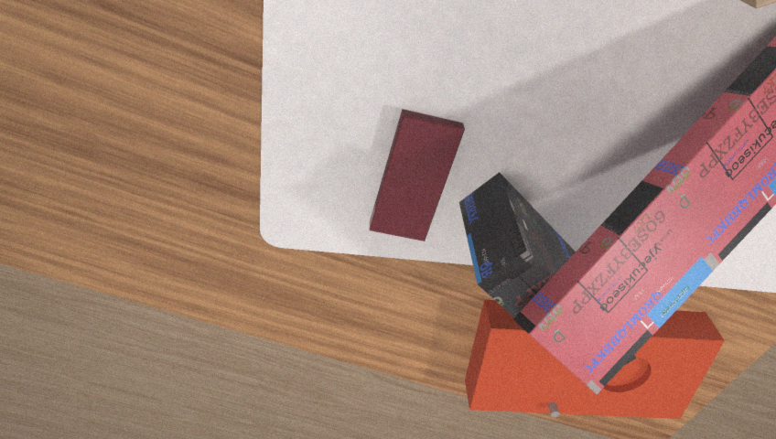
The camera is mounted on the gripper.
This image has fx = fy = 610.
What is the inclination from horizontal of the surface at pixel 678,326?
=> 90°
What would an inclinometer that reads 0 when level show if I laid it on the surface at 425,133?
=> 0°
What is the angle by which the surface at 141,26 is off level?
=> 0°
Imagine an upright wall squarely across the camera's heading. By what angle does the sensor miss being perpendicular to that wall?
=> 34°
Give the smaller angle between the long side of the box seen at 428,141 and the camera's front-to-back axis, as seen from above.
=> 16°
